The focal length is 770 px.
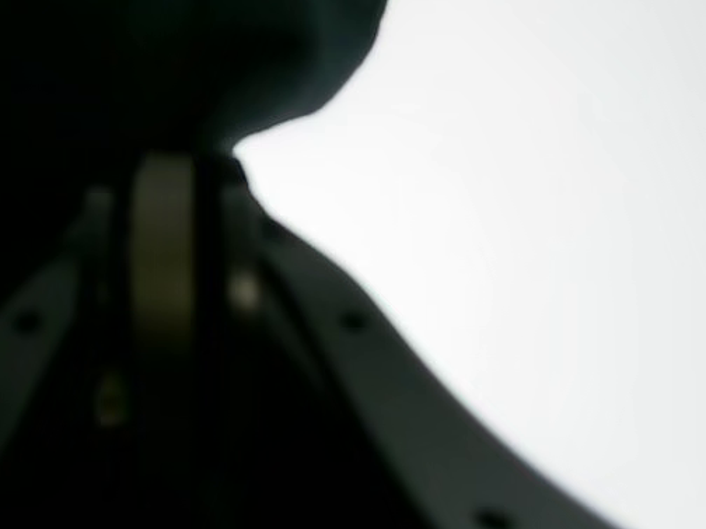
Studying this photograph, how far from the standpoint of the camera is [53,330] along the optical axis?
0.08 meters

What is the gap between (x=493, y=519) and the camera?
0.203 ft

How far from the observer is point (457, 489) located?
0.06m

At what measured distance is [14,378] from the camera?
71 mm

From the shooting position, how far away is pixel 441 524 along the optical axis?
0.06 meters

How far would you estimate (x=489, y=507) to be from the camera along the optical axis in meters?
0.06
